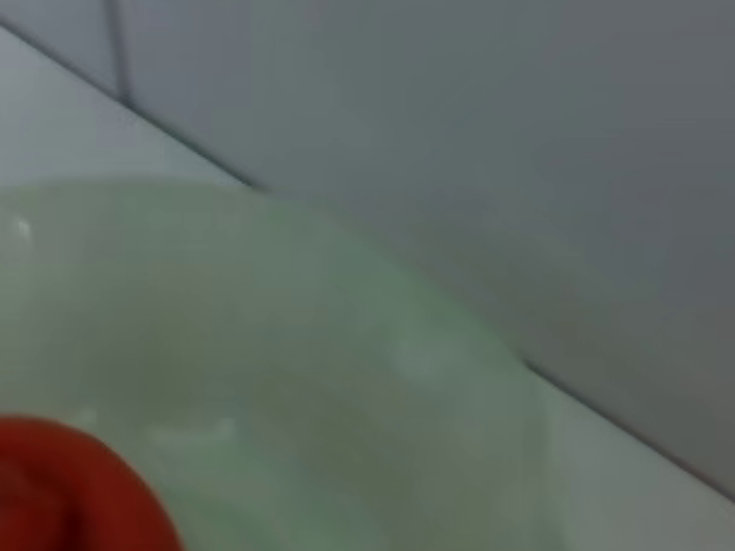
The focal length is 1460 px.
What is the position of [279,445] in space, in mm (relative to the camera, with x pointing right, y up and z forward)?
(-24, -46, 392)

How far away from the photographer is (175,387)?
0.40m

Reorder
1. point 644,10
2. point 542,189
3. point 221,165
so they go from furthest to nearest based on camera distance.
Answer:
1. point 221,165
2. point 542,189
3. point 644,10

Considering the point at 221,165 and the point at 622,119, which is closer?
the point at 622,119

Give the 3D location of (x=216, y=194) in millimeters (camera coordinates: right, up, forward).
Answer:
(-40, 22, 392)

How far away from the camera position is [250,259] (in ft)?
1.28

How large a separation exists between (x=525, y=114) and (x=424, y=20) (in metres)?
0.04

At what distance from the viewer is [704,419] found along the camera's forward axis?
377mm

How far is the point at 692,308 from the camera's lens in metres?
0.35

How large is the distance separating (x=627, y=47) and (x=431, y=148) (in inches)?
3.20

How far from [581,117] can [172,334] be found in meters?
0.13

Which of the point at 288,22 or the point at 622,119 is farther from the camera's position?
the point at 288,22

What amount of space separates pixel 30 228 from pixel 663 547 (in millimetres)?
187

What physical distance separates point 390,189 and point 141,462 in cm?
10.2

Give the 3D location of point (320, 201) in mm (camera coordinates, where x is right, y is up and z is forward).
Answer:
(-14, 22, 439)

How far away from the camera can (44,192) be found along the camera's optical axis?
392mm

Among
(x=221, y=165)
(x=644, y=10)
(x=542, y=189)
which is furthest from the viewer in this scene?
(x=221, y=165)

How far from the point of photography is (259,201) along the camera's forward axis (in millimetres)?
389

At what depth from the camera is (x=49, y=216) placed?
39.0 cm

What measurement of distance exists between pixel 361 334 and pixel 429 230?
48mm

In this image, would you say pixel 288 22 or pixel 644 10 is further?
pixel 288 22

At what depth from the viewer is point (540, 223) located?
1.231 ft

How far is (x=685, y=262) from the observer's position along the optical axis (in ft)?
1.14
